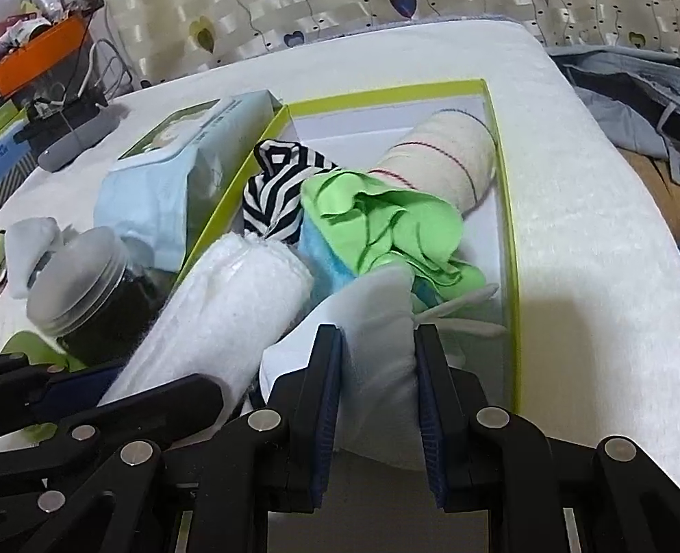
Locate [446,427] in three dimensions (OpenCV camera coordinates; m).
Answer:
(0.020, 0.030, 0.078)

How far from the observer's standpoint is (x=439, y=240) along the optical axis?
0.492 ft

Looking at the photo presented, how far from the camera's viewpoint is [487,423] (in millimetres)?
77

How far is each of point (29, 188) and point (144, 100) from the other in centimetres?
22.8

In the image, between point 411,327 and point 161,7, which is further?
point 161,7

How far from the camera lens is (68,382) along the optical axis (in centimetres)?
11.7

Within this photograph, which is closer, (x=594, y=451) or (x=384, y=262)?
(x=594, y=451)

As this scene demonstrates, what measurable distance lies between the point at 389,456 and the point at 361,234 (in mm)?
81

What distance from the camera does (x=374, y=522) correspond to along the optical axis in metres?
0.13

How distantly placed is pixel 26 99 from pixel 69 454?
94.4 centimetres

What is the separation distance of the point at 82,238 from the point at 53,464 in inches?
6.58

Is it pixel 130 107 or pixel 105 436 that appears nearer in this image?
pixel 105 436

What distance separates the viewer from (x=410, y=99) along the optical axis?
0.27 meters

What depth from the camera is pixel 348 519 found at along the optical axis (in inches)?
5.36

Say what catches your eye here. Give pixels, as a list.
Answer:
- green-rimmed box (502,212)

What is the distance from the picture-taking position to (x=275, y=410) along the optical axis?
0.09 m

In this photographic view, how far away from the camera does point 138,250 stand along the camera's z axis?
0.22m

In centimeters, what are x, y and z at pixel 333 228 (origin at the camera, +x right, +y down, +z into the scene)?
(-0.3, -1.9, 16.3)
